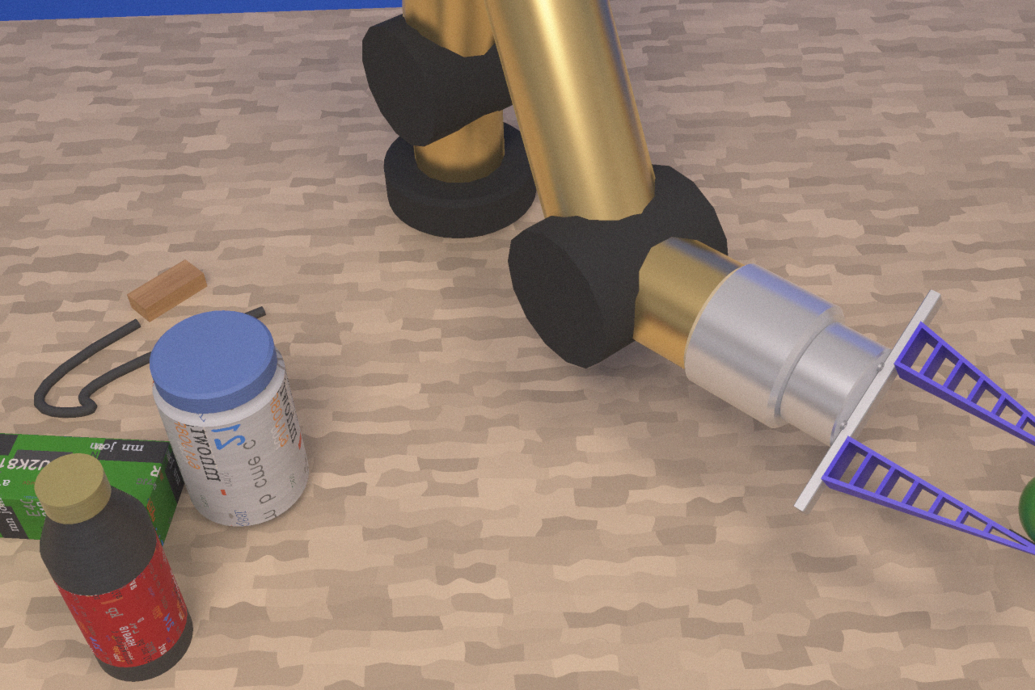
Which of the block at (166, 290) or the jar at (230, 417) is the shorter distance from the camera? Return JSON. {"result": "jar"}
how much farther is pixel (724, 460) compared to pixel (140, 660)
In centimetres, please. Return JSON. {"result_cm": 10.5}
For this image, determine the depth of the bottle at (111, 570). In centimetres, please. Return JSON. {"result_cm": 54.6}
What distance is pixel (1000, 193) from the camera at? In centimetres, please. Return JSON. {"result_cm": 87.0}
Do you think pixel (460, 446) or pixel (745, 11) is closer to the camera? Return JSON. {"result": "pixel (460, 446)"}
